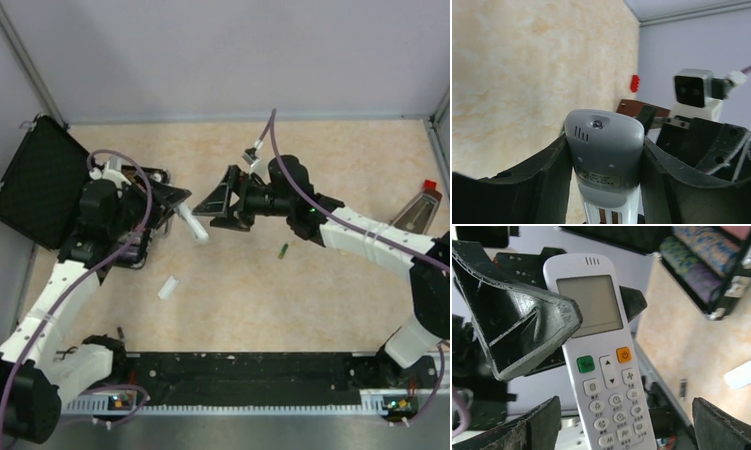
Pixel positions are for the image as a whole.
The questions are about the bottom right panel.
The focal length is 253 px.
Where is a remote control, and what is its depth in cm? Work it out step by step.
Pixel: (604, 360)
Edge pixels: (568, 372), (635, 355)
Size in the image = √((635 - 568)² + (372 - 355)²) = 69 px
True size ≈ 4.4 cm
Depth = focal length · true size / size in the image = 253 · 4.4 / 69 = 16.1 cm
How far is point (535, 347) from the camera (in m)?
0.15
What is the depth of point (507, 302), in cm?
16.5
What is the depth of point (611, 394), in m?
0.16
